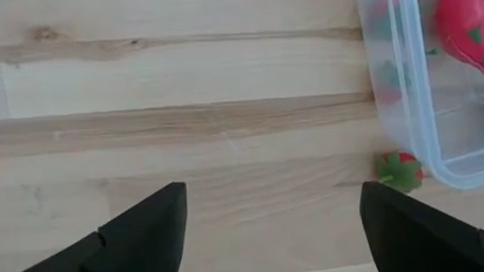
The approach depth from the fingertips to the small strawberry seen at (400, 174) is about 15.0 centimetres.
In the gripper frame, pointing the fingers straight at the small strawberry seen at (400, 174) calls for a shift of 10.2 centimetres right and 6.3 centimetres down.
